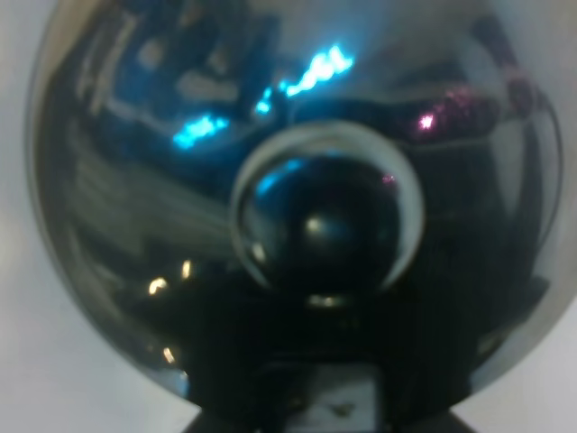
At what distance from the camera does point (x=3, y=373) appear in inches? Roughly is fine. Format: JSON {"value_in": 9}
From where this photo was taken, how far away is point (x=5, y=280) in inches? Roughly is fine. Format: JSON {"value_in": 8}
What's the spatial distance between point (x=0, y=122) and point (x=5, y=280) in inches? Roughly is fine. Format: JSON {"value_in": 3}
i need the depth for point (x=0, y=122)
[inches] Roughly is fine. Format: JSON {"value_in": 7}
